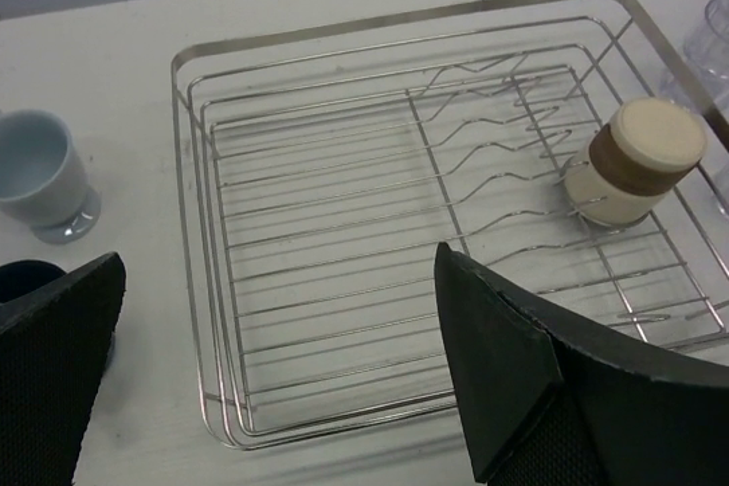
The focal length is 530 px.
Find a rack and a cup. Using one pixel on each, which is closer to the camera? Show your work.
Rack: pixel (348, 147), depth ≈ 50.7 cm
Cup: pixel (20, 163), depth ≈ 42.8 cm
Compare the depths: 42.8 < 50.7
Closer: cup
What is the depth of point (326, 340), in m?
0.42
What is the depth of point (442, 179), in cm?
48.6
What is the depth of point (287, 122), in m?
0.52
